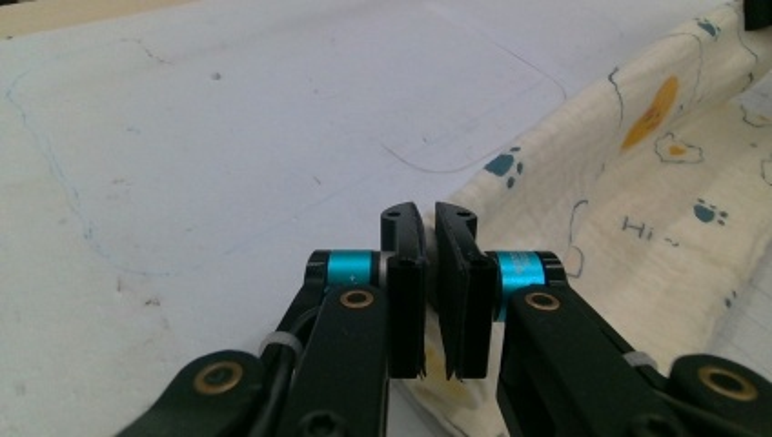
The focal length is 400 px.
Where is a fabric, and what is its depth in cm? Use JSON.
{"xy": [629, 186], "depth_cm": 20.0}
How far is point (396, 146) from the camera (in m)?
0.210
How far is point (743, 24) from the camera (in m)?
0.221
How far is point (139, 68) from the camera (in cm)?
22.6
